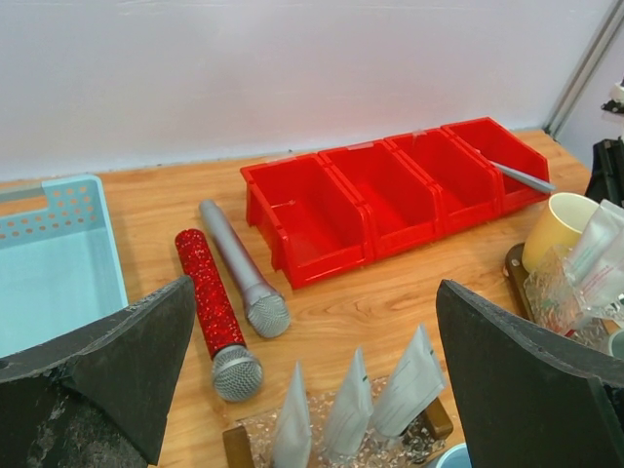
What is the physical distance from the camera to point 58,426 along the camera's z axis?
0.231ft

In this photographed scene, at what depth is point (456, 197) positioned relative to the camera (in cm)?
70.8

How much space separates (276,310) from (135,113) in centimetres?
38.6

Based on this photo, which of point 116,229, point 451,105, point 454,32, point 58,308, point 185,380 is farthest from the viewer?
point 451,105

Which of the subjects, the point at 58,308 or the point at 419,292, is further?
the point at 419,292

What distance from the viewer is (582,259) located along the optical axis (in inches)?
17.97

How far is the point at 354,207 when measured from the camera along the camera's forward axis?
1.808 feet

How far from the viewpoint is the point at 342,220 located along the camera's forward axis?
0.584 metres

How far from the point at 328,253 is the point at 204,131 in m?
0.297

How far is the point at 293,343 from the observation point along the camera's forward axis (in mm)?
488

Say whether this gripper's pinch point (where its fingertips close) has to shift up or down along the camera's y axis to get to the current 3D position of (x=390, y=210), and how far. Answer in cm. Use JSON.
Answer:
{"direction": "up", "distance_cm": 5.7}

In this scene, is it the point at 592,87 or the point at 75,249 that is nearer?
the point at 75,249

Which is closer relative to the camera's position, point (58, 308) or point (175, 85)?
point (58, 308)

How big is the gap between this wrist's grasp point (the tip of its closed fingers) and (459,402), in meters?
0.059

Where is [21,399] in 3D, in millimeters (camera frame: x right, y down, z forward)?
(-42, 24, 62)

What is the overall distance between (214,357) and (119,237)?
245 millimetres

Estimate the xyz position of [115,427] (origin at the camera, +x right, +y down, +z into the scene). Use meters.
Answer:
(-0.042, 0.042, 0.090)

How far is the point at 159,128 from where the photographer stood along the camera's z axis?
66.4cm

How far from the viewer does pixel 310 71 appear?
682mm

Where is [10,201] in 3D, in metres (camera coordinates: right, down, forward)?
(-0.355, -0.038, 0.498)

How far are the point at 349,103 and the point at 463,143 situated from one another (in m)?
0.209

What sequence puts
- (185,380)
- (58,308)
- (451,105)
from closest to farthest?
(185,380), (58,308), (451,105)

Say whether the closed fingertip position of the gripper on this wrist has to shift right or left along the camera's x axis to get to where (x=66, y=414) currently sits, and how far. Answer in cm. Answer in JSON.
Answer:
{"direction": "left", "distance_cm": 4.4}

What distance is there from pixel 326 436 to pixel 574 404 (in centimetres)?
31.3

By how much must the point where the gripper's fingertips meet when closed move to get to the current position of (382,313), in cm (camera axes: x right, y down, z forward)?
(8.8, 8.2, 38.2)

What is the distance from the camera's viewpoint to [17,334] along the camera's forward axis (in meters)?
0.456

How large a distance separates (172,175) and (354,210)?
0.311 m
